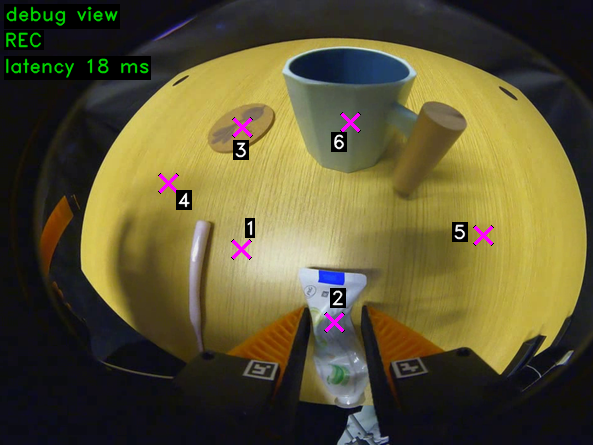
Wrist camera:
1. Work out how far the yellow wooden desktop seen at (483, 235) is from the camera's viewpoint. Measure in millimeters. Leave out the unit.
117
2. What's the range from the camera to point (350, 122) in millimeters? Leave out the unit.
93
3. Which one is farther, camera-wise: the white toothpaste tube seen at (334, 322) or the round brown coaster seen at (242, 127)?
round brown coaster
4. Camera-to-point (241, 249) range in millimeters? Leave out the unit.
165
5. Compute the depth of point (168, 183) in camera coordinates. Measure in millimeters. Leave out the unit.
207
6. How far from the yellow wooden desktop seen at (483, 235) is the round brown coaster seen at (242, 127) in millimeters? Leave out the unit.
276
